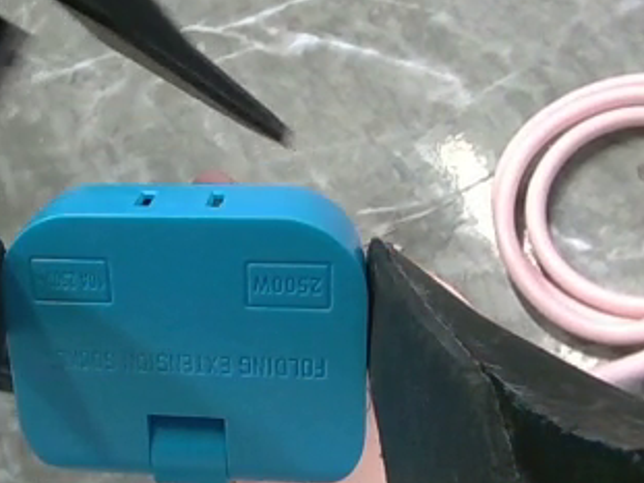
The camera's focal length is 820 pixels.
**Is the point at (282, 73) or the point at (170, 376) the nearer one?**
The point at (170, 376).

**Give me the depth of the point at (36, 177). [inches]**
About 16.1 in.

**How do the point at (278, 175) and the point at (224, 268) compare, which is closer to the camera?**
The point at (224, 268).

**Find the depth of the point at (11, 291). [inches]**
About 5.5 in.

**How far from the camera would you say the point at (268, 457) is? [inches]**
About 5.9 in.

